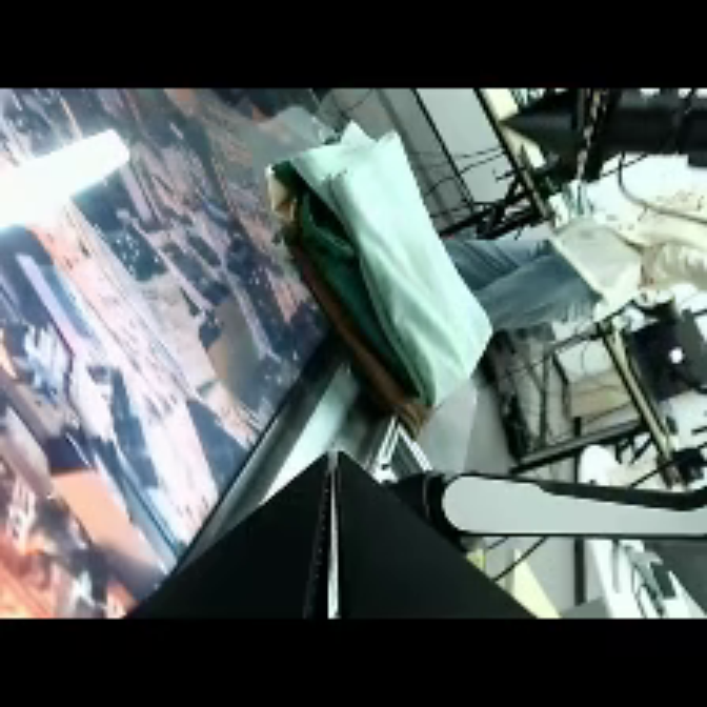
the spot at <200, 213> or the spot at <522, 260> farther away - The spot at <522, 260>.
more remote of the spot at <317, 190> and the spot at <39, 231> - The spot at <317, 190>.
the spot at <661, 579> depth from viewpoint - 175.5 cm.
